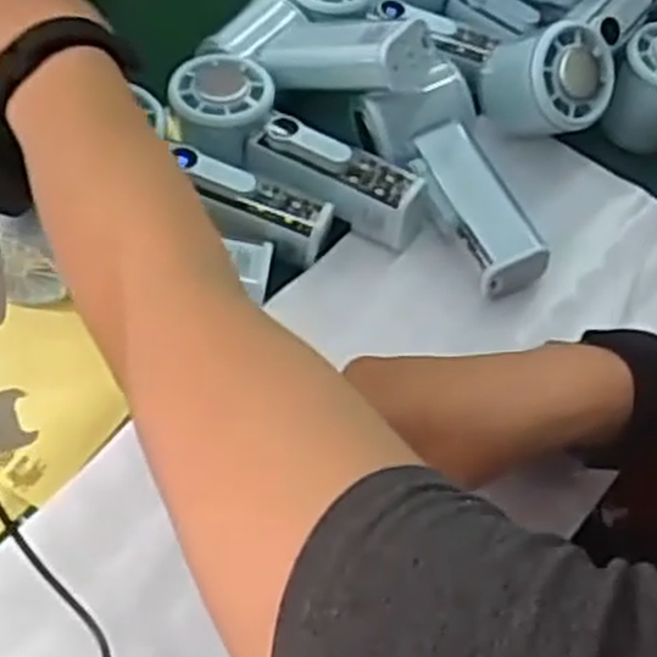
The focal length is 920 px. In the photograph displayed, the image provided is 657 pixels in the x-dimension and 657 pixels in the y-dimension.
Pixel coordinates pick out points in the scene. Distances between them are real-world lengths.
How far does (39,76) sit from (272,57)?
16.3 centimetres

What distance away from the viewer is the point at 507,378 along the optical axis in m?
0.376

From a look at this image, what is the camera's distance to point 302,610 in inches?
8.33

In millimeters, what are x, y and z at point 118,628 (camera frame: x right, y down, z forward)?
(-92, 132, 401)

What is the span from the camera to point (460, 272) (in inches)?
19.93

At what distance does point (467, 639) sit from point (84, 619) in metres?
0.250

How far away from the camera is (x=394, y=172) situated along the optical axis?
0.508m

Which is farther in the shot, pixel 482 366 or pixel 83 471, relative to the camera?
pixel 83 471

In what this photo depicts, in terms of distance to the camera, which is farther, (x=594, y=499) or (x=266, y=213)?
(x=266, y=213)

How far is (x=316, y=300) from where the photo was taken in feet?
1.642

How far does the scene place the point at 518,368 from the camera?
1.250 ft

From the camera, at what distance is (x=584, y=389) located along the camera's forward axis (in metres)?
0.363

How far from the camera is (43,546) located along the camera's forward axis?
16.25 inches

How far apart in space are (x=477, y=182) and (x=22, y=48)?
0.796 feet

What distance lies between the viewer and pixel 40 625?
15.28 inches

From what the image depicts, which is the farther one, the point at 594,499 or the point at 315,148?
the point at 315,148

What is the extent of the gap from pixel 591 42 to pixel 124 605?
393mm

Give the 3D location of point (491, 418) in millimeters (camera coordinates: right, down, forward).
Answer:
(65, 36, 363)

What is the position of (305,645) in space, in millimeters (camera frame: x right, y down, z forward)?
(-5, 72, 207)

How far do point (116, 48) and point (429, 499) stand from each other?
0.998 ft

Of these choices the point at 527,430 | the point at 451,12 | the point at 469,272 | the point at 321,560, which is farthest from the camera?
the point at 451,12

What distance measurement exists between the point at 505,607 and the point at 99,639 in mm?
249

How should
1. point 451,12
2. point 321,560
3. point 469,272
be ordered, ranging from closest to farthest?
point 321,560 < point 469,272 < point 451,12
